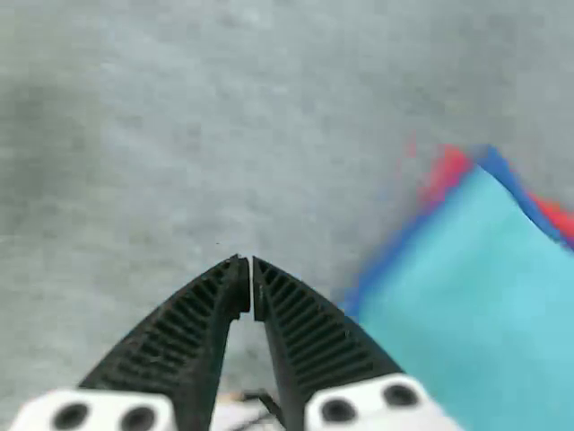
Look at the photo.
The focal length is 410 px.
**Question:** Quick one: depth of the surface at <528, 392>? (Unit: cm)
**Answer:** 26.4

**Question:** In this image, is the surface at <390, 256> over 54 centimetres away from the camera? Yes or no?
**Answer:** no

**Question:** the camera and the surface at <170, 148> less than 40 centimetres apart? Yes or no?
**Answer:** yes

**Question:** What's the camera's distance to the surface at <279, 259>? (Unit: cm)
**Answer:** 26.4

